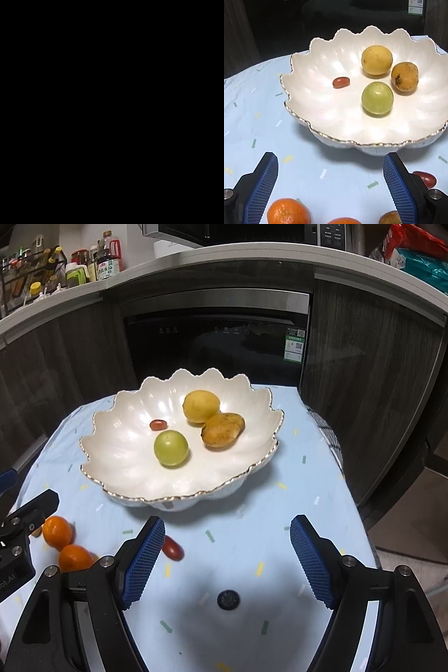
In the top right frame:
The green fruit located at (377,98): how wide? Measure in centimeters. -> 4.6 centimeters
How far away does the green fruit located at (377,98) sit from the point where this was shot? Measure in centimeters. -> 27.0 centimeters
